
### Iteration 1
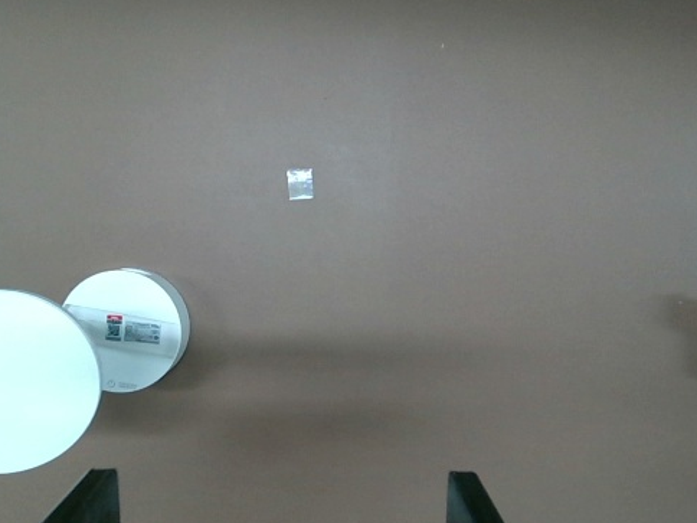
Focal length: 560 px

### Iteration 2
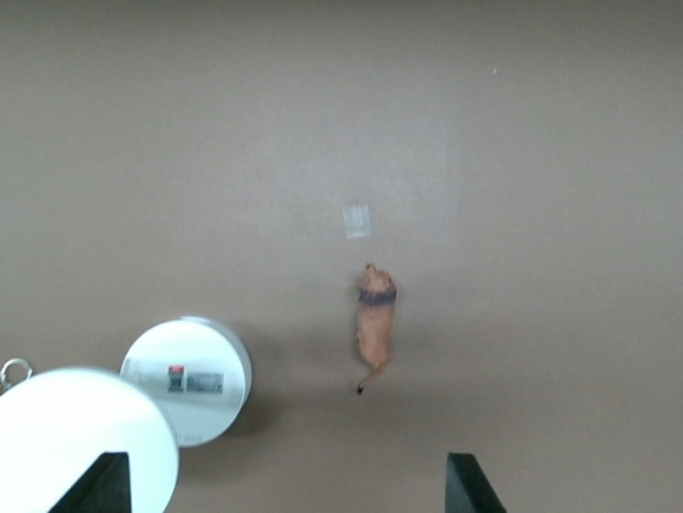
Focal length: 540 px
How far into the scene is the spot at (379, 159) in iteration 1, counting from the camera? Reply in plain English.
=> About 55.8 centimetres.
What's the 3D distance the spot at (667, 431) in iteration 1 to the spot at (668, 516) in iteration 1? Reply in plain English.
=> Best guess: 9.3 centimetres.
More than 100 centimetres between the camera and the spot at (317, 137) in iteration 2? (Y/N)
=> N
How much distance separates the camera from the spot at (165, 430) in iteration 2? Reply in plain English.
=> I'd say 31.3 centimetres.
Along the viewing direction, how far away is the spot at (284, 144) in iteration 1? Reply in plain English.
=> It's roughly 55.1 centimetres from the lens.
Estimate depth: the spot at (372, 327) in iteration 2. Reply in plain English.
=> I'd estimate 49.1 centimetres.
